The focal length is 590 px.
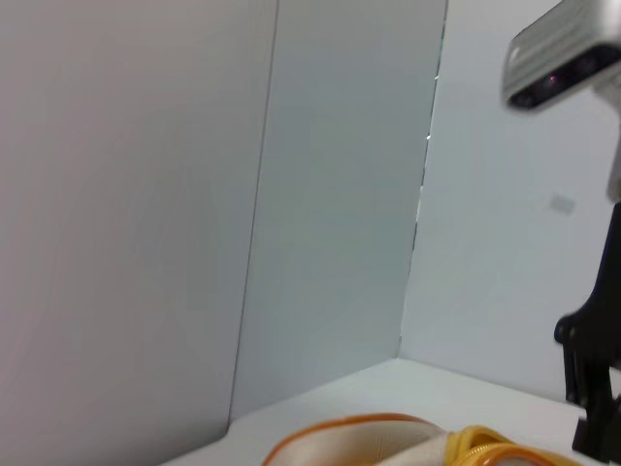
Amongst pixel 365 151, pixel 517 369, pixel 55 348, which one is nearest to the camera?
pixel 55 348

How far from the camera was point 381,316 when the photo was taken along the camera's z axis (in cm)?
87.7

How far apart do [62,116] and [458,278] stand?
0.66 metres

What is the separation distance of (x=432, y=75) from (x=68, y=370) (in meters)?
0.70

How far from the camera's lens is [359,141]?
74.7 centimetres

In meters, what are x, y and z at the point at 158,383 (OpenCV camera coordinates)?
(-0.123, 0.125, 0.501)

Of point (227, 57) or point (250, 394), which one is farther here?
point (250, 394)

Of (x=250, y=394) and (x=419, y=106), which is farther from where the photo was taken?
(x=419, y=106)

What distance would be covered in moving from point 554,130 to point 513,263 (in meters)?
0.20

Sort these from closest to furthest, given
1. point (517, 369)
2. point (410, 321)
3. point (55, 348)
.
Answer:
point (55, 348) → point (517, 369) → point (410, 321)

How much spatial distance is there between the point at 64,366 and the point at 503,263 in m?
0.65

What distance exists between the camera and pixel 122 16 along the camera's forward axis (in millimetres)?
422

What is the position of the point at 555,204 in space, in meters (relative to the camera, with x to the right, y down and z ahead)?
(0.353, -0.044, 0.838)

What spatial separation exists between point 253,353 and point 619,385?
0.50 m

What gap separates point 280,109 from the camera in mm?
599

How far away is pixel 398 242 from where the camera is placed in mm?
893

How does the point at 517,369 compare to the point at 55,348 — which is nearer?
the point at 55,348

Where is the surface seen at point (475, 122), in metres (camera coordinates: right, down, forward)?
(0.261, -0.172, 0.902)

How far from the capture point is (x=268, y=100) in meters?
0.58

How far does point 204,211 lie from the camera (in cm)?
52.0

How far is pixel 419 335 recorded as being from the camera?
3.063 ft

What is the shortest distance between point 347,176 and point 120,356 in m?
0.38

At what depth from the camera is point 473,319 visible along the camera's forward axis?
0.89 m
